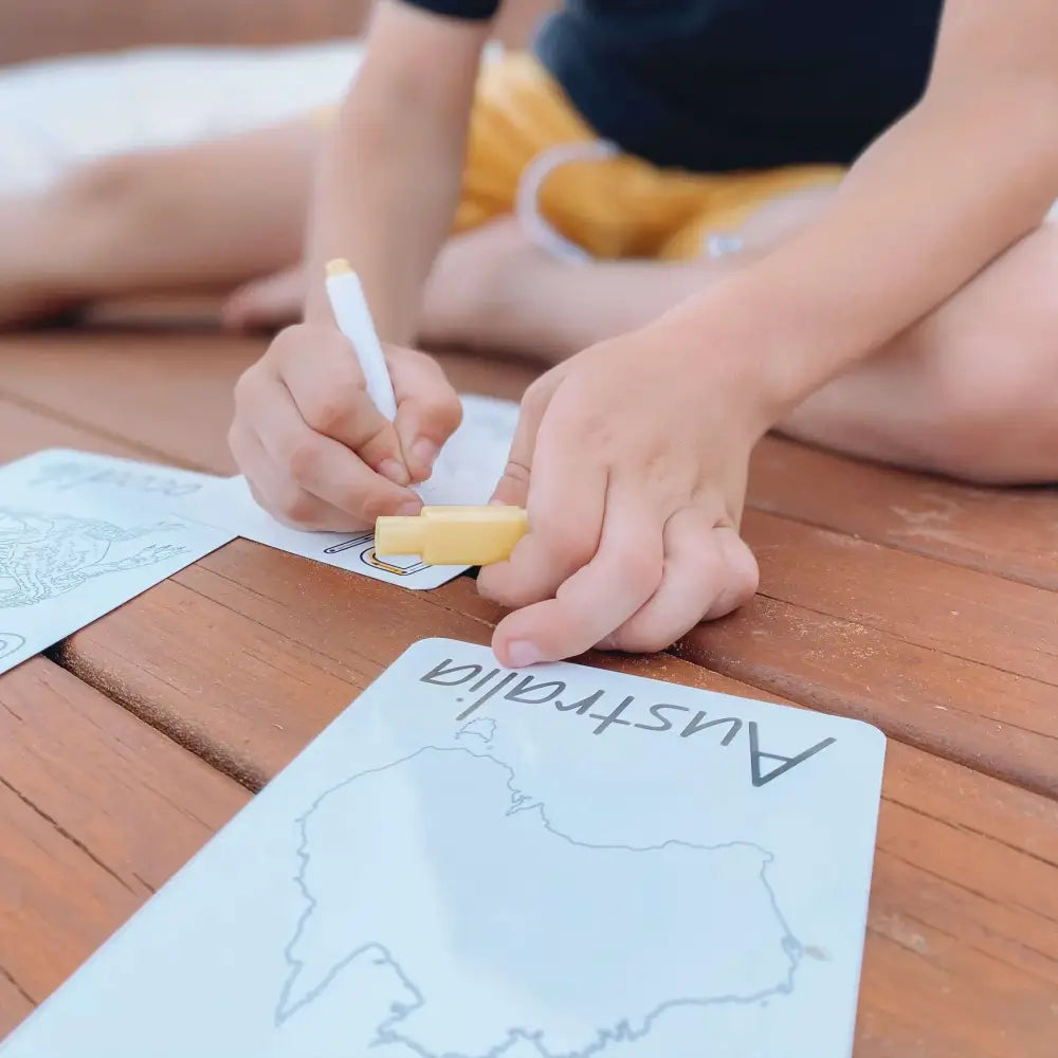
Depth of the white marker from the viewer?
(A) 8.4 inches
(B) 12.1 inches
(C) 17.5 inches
(C) 17.5 inches
